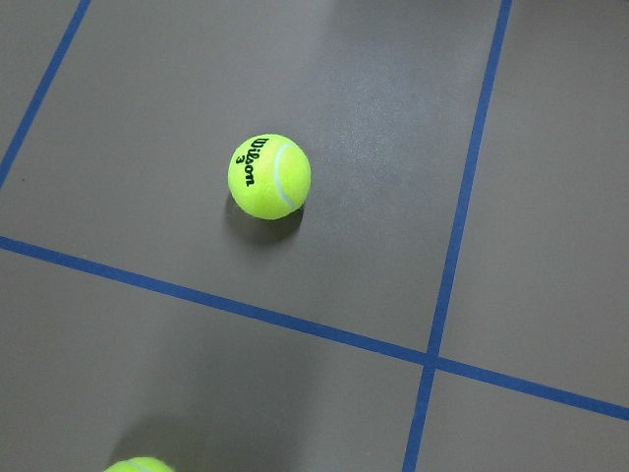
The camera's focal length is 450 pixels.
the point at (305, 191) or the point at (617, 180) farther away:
the point at (617, 180)
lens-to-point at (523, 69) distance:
17.4 in
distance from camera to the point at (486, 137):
16.7 in
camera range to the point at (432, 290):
15.4 in
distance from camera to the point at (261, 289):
15.2 in
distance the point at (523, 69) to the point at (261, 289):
13.0 in
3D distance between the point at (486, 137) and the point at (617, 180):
5.0 in
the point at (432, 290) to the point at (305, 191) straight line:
5.5 in
